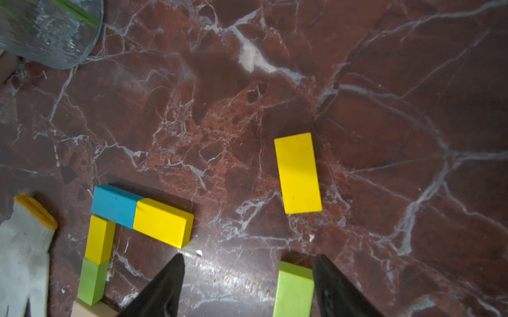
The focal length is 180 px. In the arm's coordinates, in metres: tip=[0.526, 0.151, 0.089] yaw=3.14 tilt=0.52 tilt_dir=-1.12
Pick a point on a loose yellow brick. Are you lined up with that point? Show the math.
Loose yellow brick: at (298, 173)
Going straight down, the gripper lands at: (269, 216)
Error right in the image ≈ 0.026 m
Error up in the image ≈ 0.040 m
Image right, in the arm's axes = (cos(yaw), sin(yaw)) = (cos(3.14), sin(3.14)) = (-1.000, 0.002)
Image up, in the arm's axes = (-sin(yaw), cos(yaw)) = (-0.002, -1.000)
Move = error right × image right + error up × image up = 0.026 × (-1.000, 0.002) + 0.040 × (-0.002, -1.000) = (-0.026, -0.040) m
New position = tip + move = (0.526, 0.151) + (-0.026, -0.040) = (0.500, 0.111) m
Length of the move = √((-0.026)² + (-0.040)²) = 0.048 m
Lined up (within 0.02 m)? 0.048 ≥ 0.02, so no
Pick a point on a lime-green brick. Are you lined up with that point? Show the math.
Lime-green brick: at (293, 288)
Going straight down, the gripper lands at: (269, 216)
Error right in the image ≈ 0.023 m
Error up in the image ≈ -0.051 m
Image right, in the arm's axes = (cos(yaw), sin(yaw)) = (cos(3.14), sin(3.14)) = (-1.000, 0.002)
Image up, in the arm's axes = (-sin(yaw), cos(yaw)) = (-0.002, -1.000)
Move = error right × image right + error up × image up = 0.023 × (-1.000, 0.002) + (-0.051) × (-0.002, -1.000) = (-0.023, 0.051) m
New position = tip + move = (0.526, 0.151) + (-0.023, 0.051) = (0.503, 0.202) m
Length of the move = √((-0.023)² + 0.051²) = 0.056 m
Lined up (within 0.02 m)? 0.056 ≥ 0.02, so no
